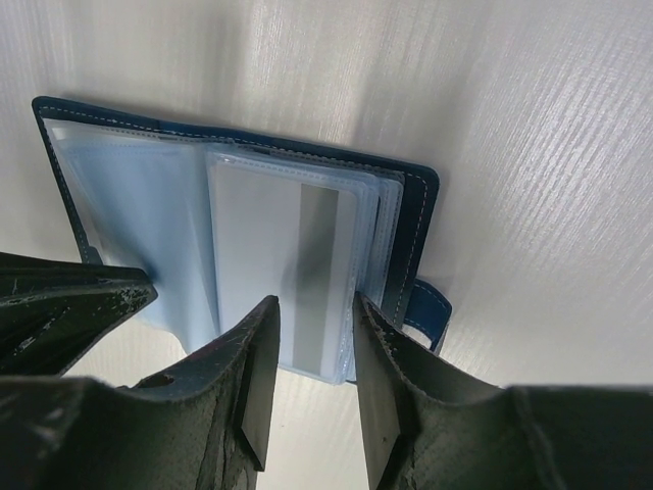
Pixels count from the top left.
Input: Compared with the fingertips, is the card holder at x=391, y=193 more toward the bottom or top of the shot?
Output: top
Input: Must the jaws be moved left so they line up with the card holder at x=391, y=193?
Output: no
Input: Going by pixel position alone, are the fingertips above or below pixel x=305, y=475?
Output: above
